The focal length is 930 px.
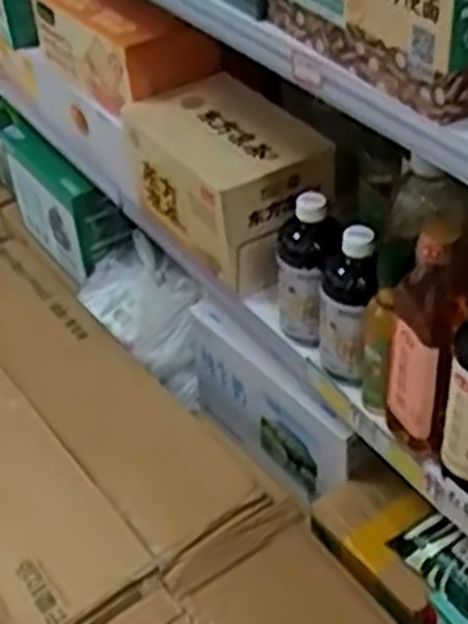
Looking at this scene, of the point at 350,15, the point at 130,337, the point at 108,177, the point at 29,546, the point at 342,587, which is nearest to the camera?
the point at 350,15

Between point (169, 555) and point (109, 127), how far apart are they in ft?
1.820

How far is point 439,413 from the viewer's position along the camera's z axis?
83.7cm

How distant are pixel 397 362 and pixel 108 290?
0.782 metres

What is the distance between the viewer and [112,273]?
1552mm

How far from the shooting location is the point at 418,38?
2.136 ft

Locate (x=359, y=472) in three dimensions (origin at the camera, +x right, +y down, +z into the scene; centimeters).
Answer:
(14.9, 19.0, 110.1)

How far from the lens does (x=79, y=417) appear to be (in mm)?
1440

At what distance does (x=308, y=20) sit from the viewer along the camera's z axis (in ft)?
2.522

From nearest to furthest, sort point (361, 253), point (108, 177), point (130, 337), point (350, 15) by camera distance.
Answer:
1. point (350, 15)
2. point (361, 253)
3. point (108, 177)
4. point (130, 337)

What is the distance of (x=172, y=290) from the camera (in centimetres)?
143.4

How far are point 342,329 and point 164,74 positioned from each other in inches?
16.28

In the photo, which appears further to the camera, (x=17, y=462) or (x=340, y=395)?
(x=17, y=462)

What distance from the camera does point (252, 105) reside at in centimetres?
113.9

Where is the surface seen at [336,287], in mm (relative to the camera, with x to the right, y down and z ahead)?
(101, -24, 909)

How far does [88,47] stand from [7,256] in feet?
1.314

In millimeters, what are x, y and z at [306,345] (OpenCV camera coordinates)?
(79, 36, 1013)

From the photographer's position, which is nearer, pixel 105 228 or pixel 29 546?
pixel 29 546

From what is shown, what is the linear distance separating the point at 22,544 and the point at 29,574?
0.524 feet

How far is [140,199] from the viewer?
1.208m

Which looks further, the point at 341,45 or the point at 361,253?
the point at 361,253

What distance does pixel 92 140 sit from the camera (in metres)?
1.284

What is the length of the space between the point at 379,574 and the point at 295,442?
8.16 inches
